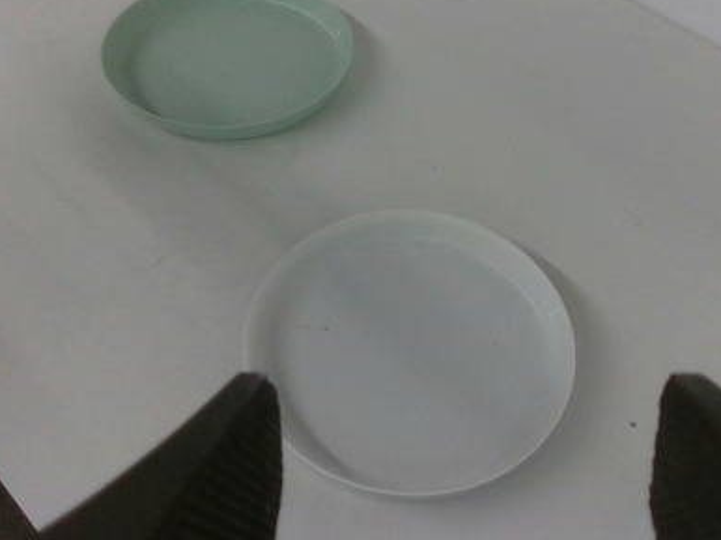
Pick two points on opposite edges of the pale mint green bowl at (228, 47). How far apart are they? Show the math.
Actual size: about 18.4 cm
Opposite edges: (101, 56), (352, 56)
Size in the image = 352 - 101 = 251 px
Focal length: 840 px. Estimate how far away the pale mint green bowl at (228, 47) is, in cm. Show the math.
Depth = focal length * actual size / size in the image = 840 * 18.4 / 251 = 61.6 cm
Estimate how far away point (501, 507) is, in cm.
42.9
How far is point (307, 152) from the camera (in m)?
0.591
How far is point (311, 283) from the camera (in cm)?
50.9
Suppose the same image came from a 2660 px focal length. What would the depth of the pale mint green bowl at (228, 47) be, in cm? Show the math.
Depth = focal length * actual size / size in the image = 2660 * 18.4 / 251 = 195.0 cm
